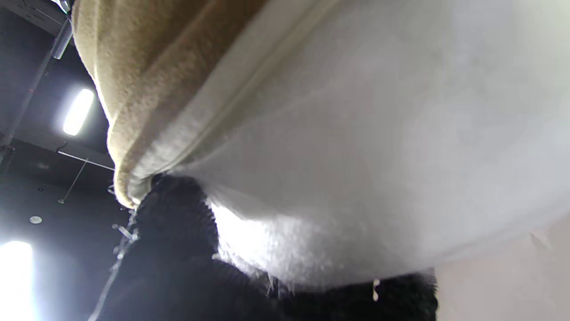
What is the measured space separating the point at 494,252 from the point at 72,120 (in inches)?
153.85

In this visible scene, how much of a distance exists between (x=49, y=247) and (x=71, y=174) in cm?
88.4

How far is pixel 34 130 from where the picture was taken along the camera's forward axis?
106.54 inches

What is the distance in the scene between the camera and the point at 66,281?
2630mm

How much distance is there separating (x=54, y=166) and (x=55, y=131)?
421 millimetres

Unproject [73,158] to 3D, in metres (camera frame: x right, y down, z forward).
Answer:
(-2.602, -0.153, 3.037)

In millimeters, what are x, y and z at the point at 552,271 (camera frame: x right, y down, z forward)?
(390, 144, 338)

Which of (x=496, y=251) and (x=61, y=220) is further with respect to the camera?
(x=61, y=220)

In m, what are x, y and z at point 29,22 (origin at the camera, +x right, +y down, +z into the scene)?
(-2.744, -1.623, 2.600)

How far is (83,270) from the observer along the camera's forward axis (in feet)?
9.136

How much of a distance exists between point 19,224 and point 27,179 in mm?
491

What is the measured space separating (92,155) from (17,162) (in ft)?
2.502

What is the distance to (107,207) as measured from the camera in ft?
10.530

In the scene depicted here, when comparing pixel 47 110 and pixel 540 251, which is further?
pixel 47 110

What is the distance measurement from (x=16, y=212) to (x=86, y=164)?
874 mm

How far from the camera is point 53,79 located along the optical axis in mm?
2896

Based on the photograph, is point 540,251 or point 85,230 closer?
point 540,251

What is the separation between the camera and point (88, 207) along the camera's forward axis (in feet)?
10.153

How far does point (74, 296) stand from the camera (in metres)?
2.626

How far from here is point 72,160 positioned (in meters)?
3.033

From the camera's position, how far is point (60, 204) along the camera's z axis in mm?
2878
